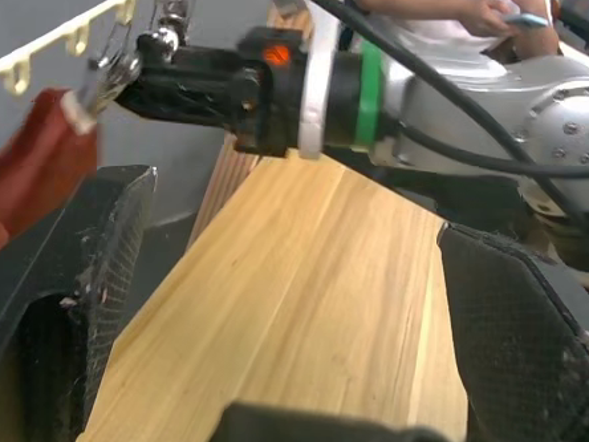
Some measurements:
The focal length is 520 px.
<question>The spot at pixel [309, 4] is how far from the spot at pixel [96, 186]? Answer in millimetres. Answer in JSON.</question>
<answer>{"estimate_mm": 176}</answer>
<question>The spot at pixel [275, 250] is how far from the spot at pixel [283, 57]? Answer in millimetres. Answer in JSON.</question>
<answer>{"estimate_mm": 326}</answer>
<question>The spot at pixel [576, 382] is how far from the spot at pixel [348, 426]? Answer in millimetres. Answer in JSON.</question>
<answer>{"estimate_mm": 36}</answer>
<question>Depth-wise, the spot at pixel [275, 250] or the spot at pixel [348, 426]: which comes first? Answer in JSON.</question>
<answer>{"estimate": "spot at pixel [348, 426]"}</answer>
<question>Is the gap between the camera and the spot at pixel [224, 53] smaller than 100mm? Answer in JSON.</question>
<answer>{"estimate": false}</answer>
